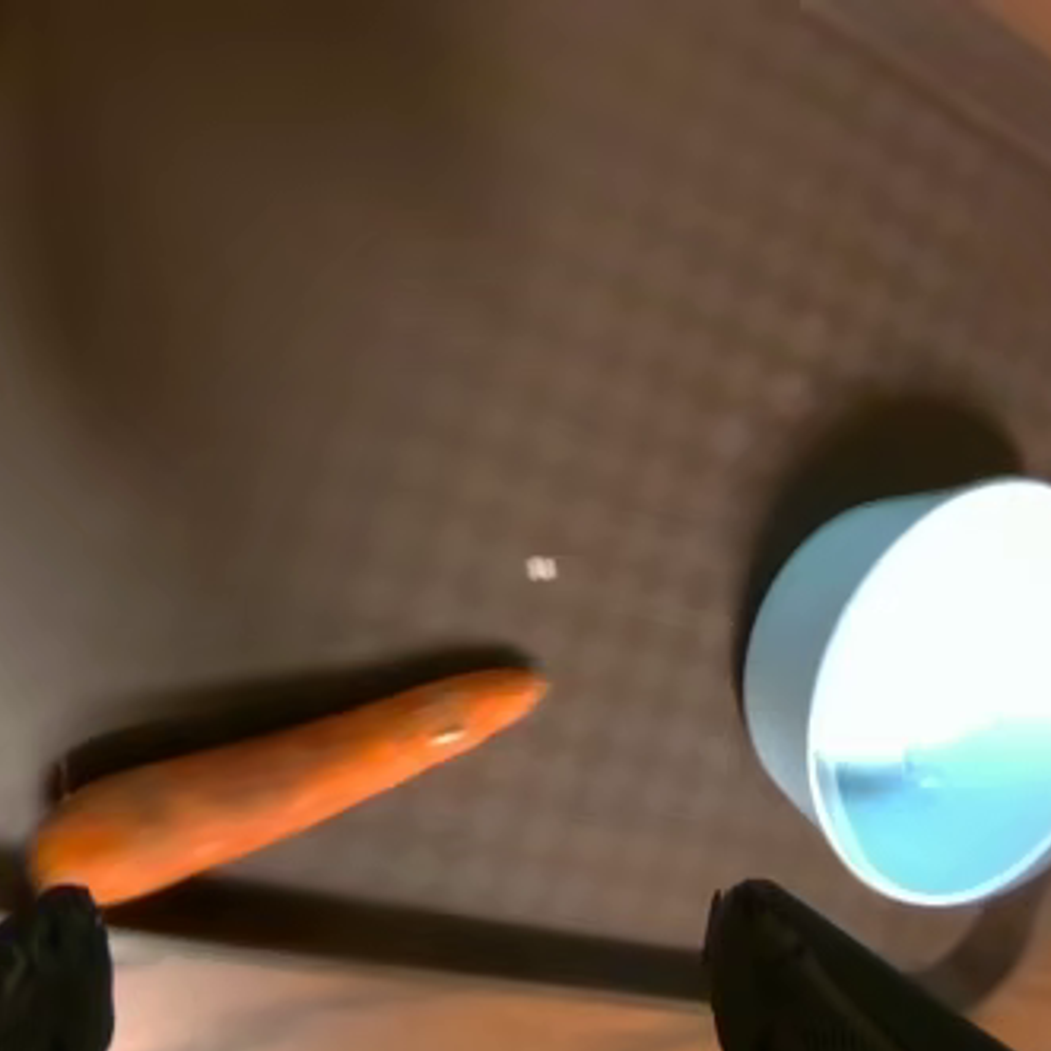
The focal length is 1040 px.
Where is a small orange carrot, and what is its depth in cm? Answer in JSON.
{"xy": [179, 814], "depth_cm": 23.0}
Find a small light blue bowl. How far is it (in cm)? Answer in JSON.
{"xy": [947, 649], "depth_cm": 32.6}
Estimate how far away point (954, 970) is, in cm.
36.6
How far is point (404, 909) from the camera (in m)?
0.285
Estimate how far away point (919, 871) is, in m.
0.302
